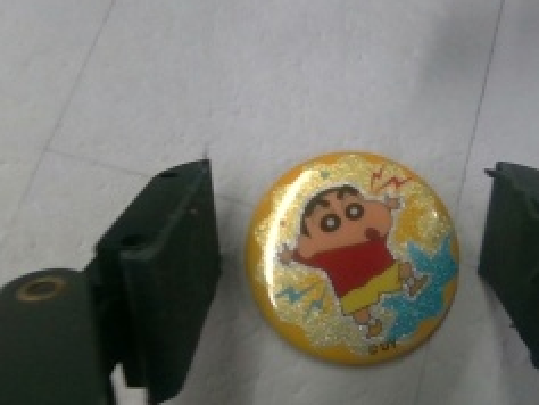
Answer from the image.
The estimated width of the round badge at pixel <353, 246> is 4.3 cm.
